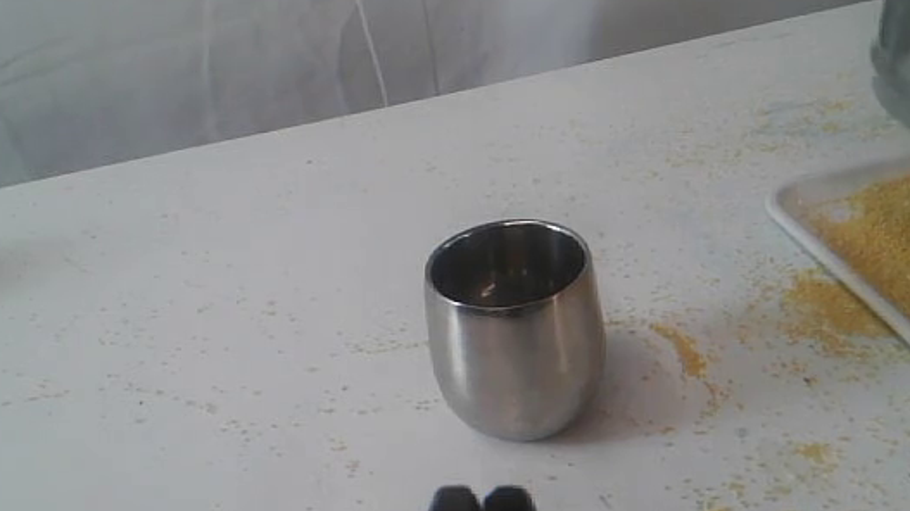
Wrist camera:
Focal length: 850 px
Prompt: right or left: where does the small steel cup have to go to get to the tray @ [791, 204]?
1) left
2) right
Response: 2) right

Prompt: Is the small steel cup narrow enough for the fingers, given they open to 12 cm?
1) No
2) Yes
Response: 2) Yes

Prompt: Should the small steel cup go down or up in the frame in order to reach the tray @ [791, 204]?
1) down
2) up
Response: 2) up

